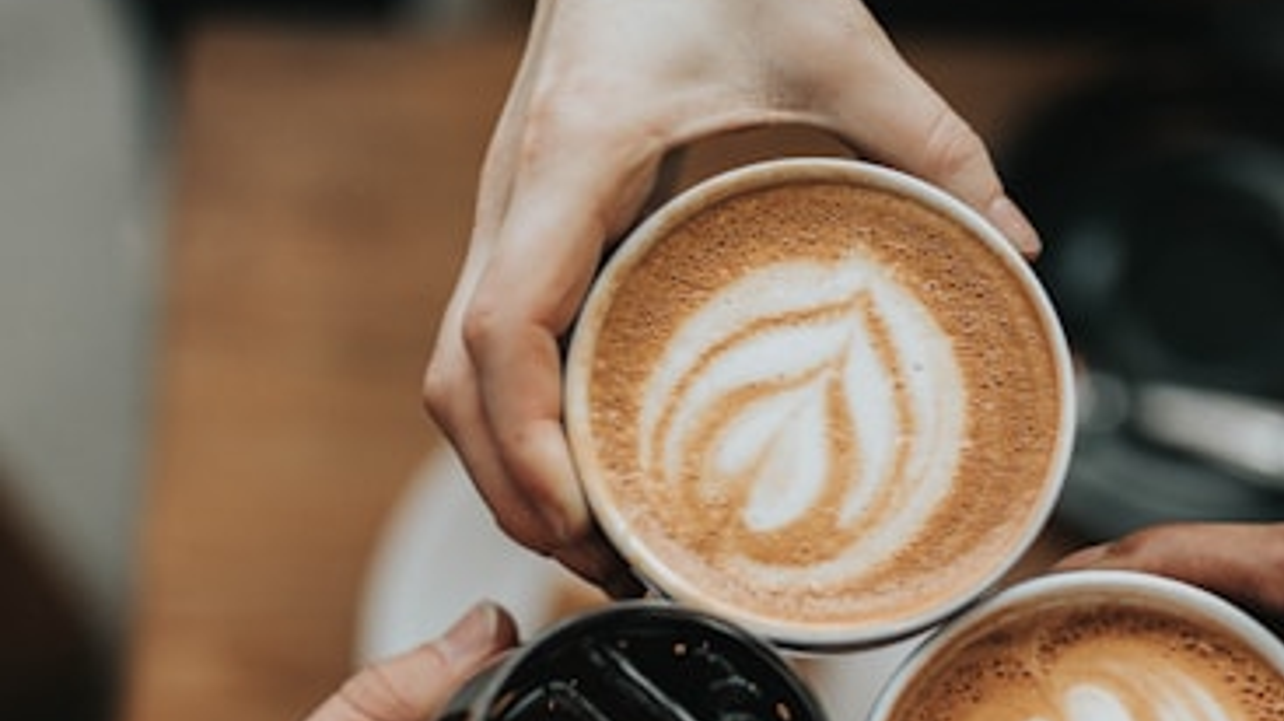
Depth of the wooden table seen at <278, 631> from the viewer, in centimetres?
It's 87.8 cm away.
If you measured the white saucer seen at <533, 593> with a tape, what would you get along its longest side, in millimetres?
close to 134 mm
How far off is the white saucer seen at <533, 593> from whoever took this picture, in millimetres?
The camera is 805 mm from the white saucer seen at <533, 593>.
